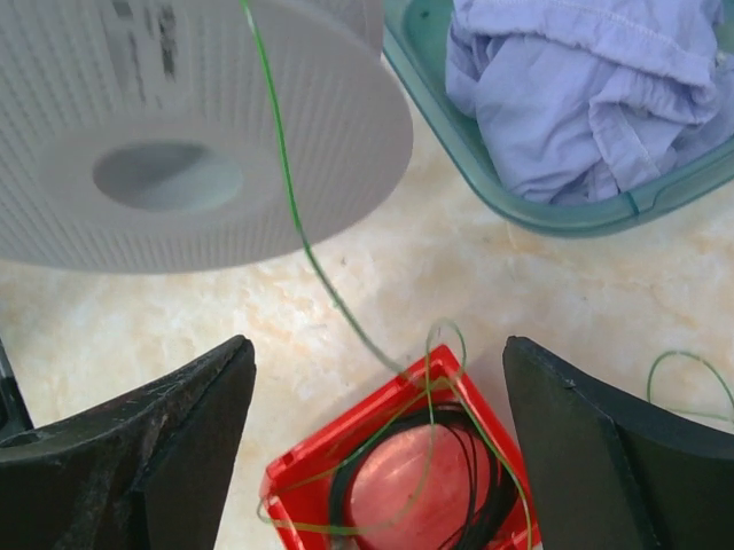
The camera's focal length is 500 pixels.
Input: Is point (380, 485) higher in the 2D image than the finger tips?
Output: No
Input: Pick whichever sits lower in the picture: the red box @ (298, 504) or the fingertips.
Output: The red box @ (298, 504)
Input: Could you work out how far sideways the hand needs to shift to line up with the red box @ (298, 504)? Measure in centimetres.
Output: Left: 6.4 centimetres
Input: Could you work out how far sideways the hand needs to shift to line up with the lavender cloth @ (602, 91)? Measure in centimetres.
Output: Right: 14.6 centimetres
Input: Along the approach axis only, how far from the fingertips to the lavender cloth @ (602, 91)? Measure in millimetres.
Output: Roughly 233 millimetres
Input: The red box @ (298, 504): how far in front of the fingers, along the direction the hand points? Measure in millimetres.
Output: Roughly 23 millimetres
